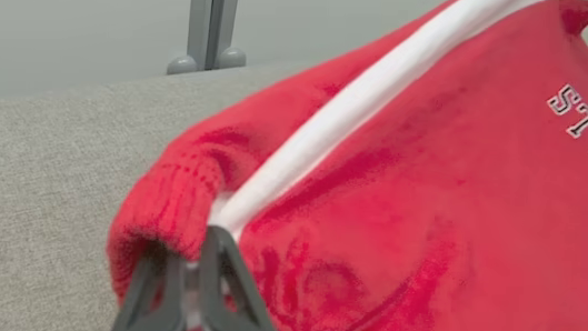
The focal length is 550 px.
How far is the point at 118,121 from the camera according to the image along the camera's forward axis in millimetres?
284

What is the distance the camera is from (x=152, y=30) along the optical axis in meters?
0.574

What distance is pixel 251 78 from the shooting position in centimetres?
35.3

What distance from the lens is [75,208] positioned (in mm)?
220

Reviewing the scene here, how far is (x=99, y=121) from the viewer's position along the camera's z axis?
0.282 meters

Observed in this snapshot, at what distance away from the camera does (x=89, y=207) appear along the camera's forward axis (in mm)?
222

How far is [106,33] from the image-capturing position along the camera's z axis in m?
0.546

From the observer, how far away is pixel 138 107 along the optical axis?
30.2 cm

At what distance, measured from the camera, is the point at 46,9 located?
0.494 m
